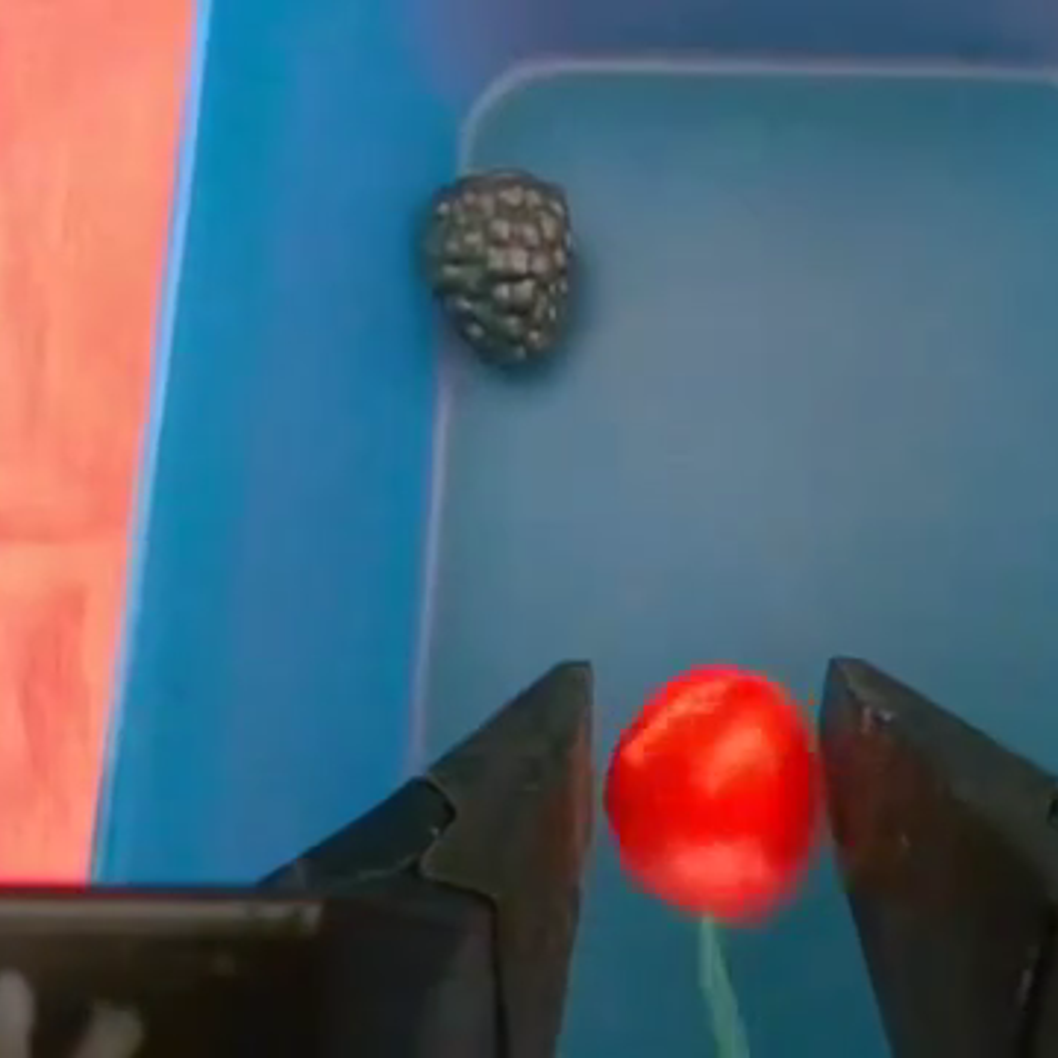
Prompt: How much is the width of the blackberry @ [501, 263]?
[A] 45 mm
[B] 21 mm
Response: [B]

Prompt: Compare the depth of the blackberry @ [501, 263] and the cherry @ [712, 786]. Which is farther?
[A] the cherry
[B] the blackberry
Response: [B]

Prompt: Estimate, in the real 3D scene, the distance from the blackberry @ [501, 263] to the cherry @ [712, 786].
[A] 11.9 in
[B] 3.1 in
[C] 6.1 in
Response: [B]

